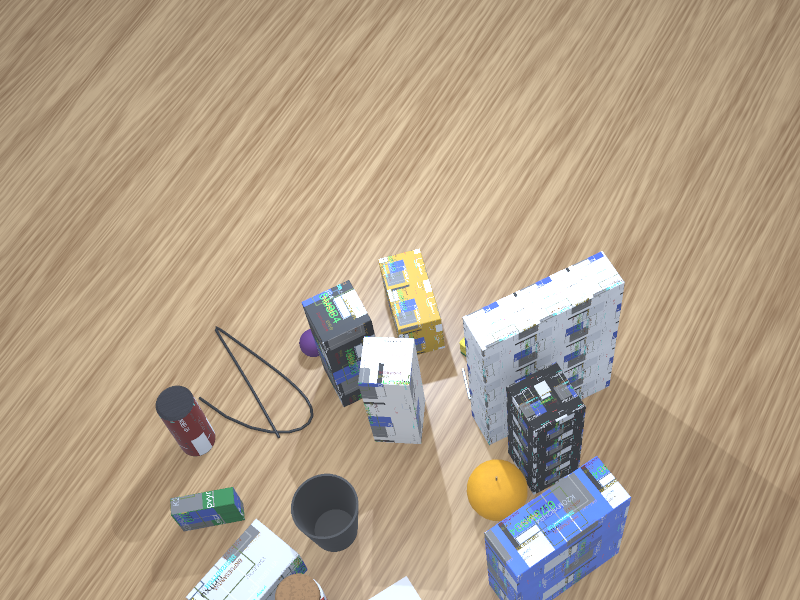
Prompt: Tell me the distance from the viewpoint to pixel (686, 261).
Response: Approximately 1.72m

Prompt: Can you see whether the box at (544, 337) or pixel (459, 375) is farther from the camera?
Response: Pixel (459, 375)

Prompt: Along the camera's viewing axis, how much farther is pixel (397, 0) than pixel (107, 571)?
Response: Approximately 0.49m

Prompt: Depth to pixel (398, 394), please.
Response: Approximately 1.48m

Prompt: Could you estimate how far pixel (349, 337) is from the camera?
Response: Approximately 1.50m

